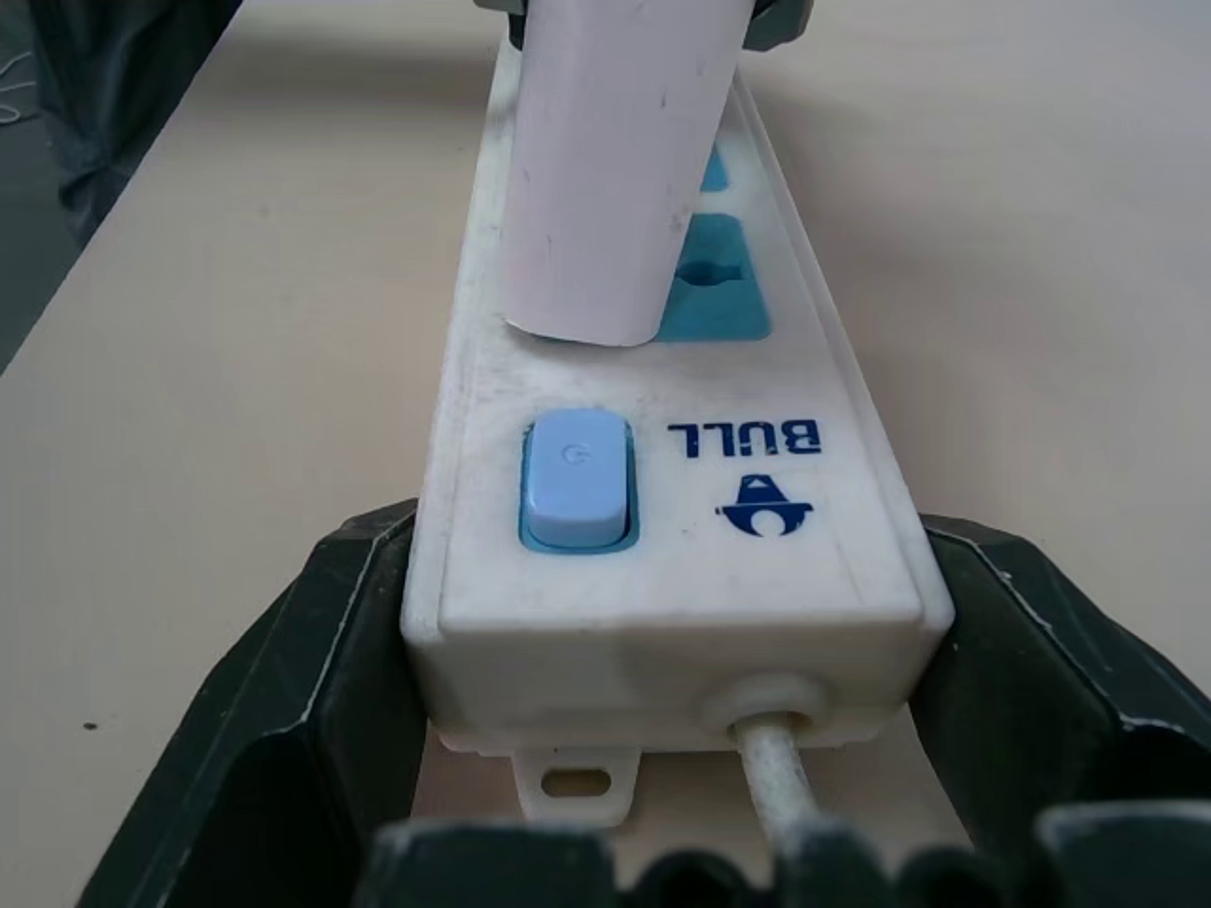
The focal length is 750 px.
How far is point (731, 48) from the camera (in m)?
0.080
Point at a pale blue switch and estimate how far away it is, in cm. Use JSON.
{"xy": [574, 492], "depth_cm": 7.8}
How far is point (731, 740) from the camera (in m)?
0.085
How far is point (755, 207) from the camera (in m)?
0.124
